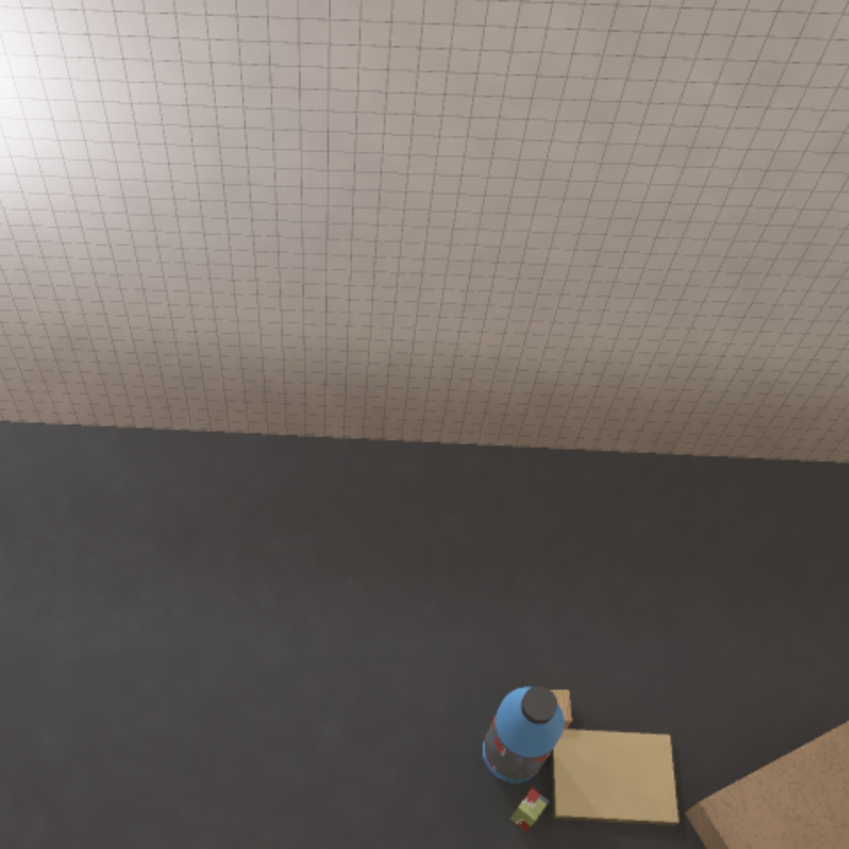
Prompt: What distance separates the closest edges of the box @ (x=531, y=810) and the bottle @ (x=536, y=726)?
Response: 17 millimeters

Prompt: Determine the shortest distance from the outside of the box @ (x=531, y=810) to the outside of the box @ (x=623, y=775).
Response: 12 millimeters

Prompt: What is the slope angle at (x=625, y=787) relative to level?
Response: 0 degrees

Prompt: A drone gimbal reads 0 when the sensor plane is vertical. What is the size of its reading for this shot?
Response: 59 degrees

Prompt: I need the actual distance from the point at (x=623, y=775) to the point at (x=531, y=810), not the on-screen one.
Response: 113 millimeters

